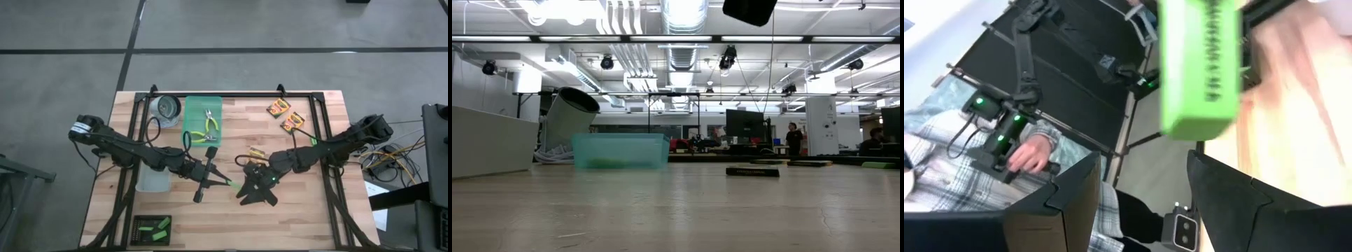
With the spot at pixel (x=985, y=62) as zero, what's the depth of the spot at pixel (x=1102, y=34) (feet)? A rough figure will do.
3 ft.
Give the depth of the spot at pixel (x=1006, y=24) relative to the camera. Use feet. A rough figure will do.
8 ft.
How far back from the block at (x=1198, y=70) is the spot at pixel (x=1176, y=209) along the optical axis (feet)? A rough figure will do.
1 ft.
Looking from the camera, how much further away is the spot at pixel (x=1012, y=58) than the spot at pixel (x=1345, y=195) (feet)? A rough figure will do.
7 ft.
